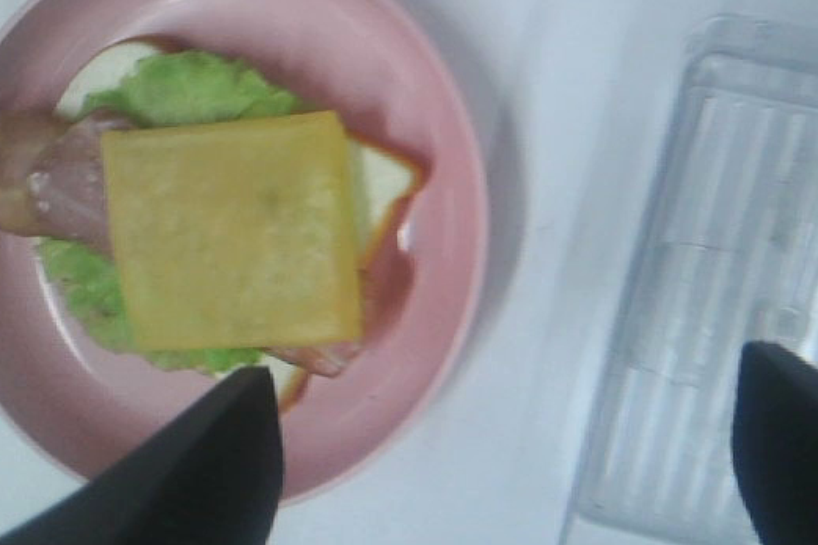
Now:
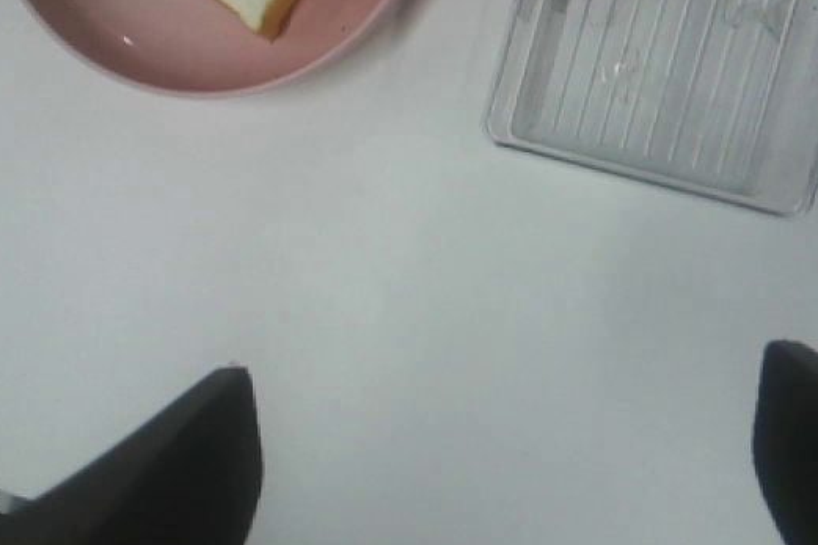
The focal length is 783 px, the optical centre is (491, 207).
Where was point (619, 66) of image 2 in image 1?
[711, 429]
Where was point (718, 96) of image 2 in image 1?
out of view
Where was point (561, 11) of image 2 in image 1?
[632, 367]
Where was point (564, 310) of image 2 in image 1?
out of view
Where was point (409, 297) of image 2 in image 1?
out of view
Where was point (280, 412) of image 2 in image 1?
out of view
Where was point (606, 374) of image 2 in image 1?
out of view
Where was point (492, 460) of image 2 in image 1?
out of view
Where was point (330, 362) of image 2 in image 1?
out of view
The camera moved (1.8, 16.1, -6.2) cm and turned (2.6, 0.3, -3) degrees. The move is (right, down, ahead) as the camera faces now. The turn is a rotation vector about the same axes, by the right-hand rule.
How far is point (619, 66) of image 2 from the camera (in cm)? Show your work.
Match in image 1: (711, 429)
Lens distortion: small
Without the rotation = (711, 429) rotated by (-2.6, -0.3, 3) degrees = (697, 479)
Disparity in y = 479 − 66 = 413 px
Pixels from centre = 479 − 207 = 272 px
Depth = (focal length × move down − pixels from centre × move ahead) / disparity = (783 × 16.1 − 272 × (-6.2)) / 413 = (12606.3 − (-1686.4)) / 413 = 14292.7 / 413 = 34.6 cm
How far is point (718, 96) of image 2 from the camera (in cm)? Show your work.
Match in image 1: out of view, so can't triangulate
Depth by eye ≈ 34.4 cm
